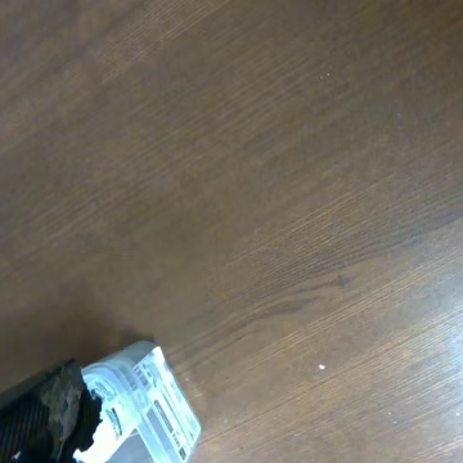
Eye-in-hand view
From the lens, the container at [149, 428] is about 318 mm away.
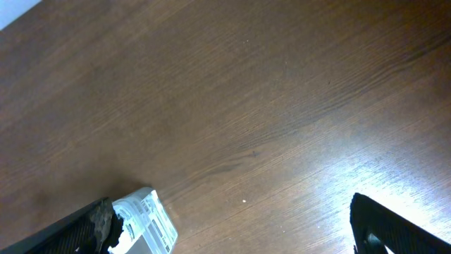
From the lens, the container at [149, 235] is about 318 mm away.
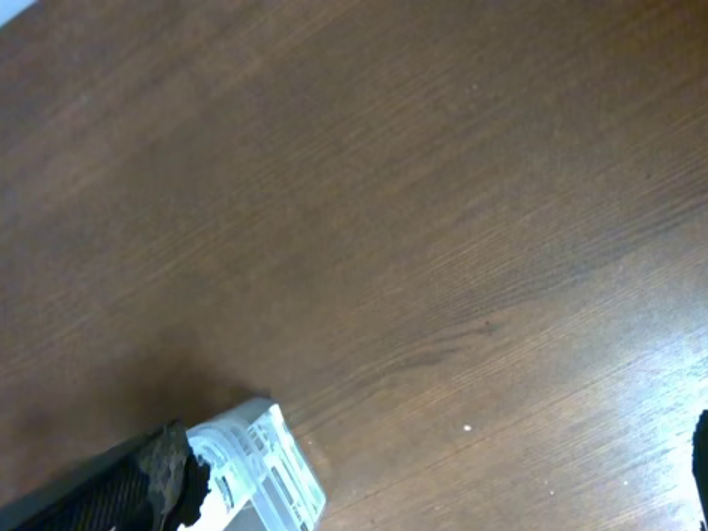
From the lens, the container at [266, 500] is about 318 mm away.
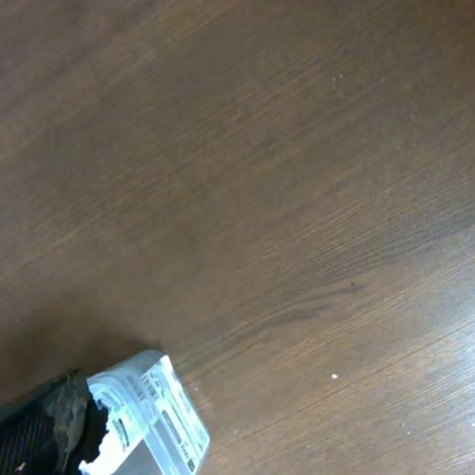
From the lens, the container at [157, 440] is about 318 mm away.
